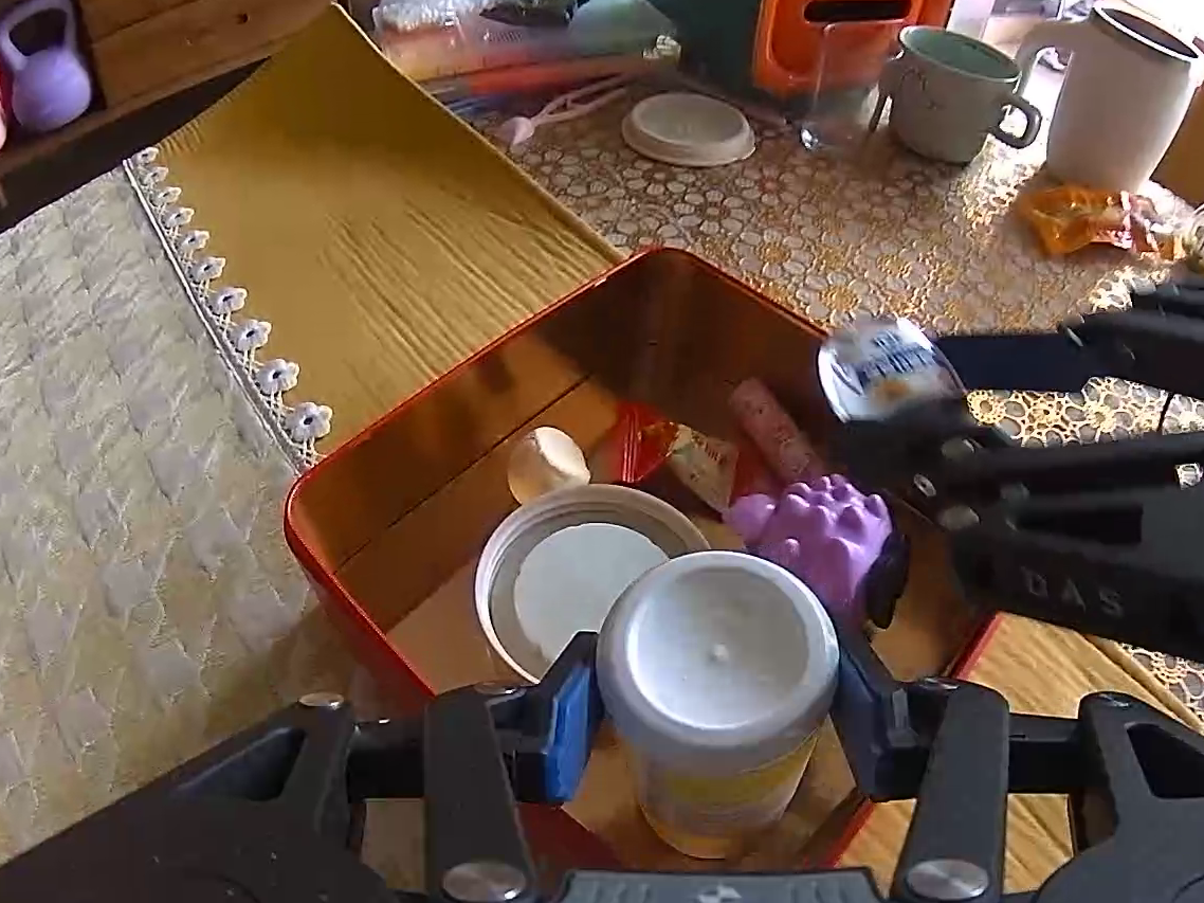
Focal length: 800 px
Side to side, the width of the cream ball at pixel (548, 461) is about 1 inch.
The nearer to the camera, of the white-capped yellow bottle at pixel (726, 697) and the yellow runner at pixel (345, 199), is the white-capped yellow bottle.
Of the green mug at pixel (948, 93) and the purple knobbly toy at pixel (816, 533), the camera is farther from the green mug.
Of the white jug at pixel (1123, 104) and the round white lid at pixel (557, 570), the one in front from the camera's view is the round white lid.
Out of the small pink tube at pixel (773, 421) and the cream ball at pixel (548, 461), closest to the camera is the cream ball.
